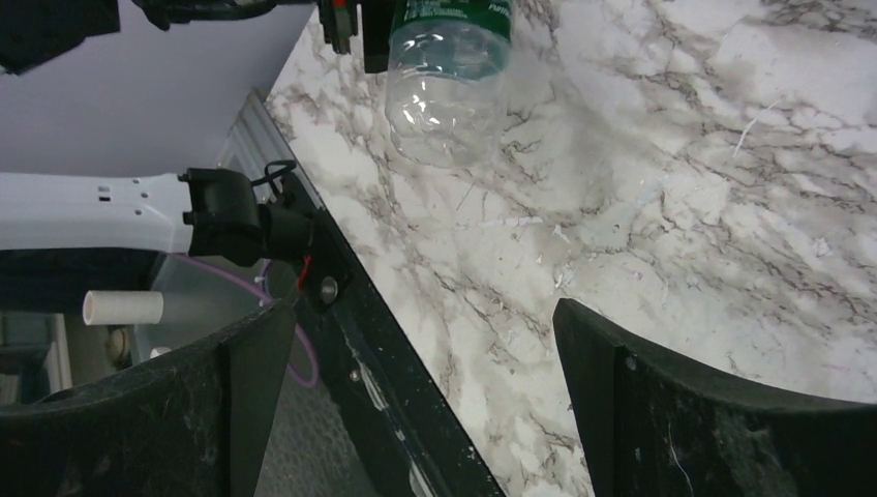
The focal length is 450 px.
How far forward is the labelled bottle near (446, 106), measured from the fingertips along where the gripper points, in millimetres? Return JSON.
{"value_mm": 125}
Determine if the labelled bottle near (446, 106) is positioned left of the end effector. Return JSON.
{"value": false}
